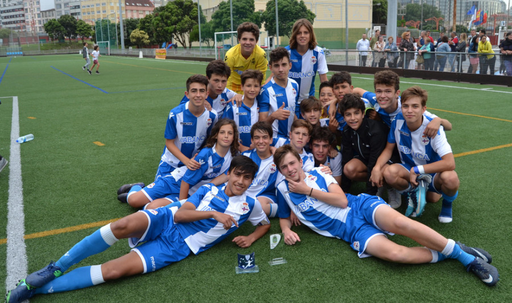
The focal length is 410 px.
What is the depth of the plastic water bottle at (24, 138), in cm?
770.3
